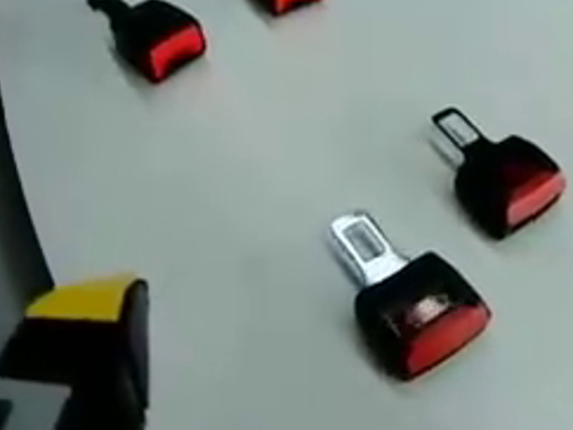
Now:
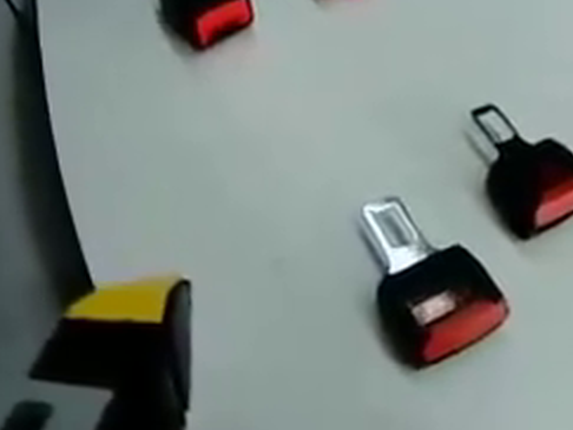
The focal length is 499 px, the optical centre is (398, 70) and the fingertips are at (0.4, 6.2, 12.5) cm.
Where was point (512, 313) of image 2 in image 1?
[494, 316]
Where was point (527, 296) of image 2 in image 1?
[506, 298]
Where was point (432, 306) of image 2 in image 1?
[410, 317]
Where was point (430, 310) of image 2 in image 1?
[413, 319]
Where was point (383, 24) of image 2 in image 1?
[335, 39]
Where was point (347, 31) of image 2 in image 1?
[300, 50]
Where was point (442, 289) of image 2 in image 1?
[421, 297]
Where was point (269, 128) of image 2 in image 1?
[230, 153]
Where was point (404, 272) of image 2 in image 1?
[380, 285]
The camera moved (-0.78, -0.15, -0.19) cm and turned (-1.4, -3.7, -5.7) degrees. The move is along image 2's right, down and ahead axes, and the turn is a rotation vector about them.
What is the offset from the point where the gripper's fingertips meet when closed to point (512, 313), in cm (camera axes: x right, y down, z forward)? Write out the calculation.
Match in image 1: (494, 316)
Lens distortion: too large to triangulate
Estimated depth ~ 22.2 cm
Right of the camera ~ 5.7 cm
Down from the camera ~ 12.0 cm
From the fingertips = (right, down, depth) - fingertips = (5.7, 12.0, 22.2) - (0.4, 6.2, 12.5) = (5.3, 5.8, 9.7) cm
Between the fingers? no
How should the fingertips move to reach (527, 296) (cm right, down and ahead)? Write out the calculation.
Match in image 1: (506, 298)
Lens distortion: too large to triangulate
Estimated depth ~ 22.9 cm
Right of the camera ~ 6.5 cm
Down from the camera ~ 11.4 cm
From the fingertips = (right, down, depth) - fingertips = (6.5, 11.4, 22.9) - (0.4, 6.2, 12.5) = (6.1, 5.2, 10.4) cm
Between the fingers? no
